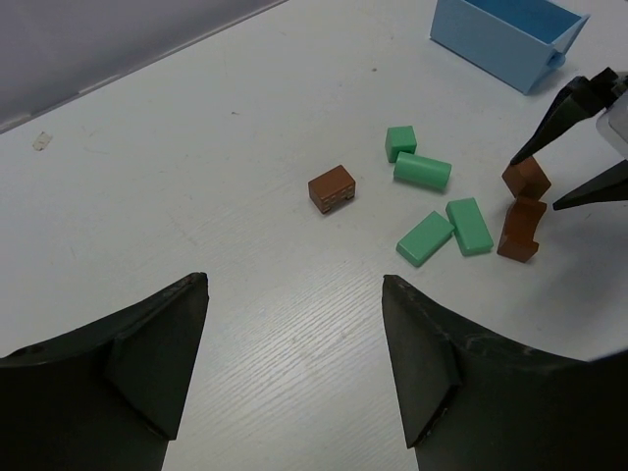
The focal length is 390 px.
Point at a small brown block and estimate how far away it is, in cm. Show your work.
Pixel: (332, 188)
Edge pixels: (312, 200), (351, 178)
Span in the image = √((351 − 312)² + (200 − 178)²) = 45 px
Real span ≈ 4.9 cm
Distance = focal length × real span ÷ span in the image = 390 × 4.9 ÷ 45 = 42.5 cm
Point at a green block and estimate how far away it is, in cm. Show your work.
Pixel: (419, 244)
Edge pixels: (404, 257), (446, 220)
Span in the image = √((446 − 404)² + (257 − 220)²) = 56 px
Real span ≈ 6.2 cm
Distance = focal length × real span ÷ span in the image = 390 × 6.2 ÷ 56 = 43.2 cm
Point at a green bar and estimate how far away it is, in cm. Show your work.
Pixel: (415, 169)
Edge pixels: (395, 164), (448, 177)
Span in the image = √((448 − 395)² + (177 − 164)²) = 55 px
Real span ≈ 6.0 cm
Distance = focal length × real span ÷ span in the image = 390 × 6.0 ÷ 55 = 42.5 cm
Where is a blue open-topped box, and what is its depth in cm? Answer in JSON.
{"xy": [520, 39], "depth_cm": 46.1}
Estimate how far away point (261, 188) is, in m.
0.460
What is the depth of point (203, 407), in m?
0.353
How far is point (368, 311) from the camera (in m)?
0.385
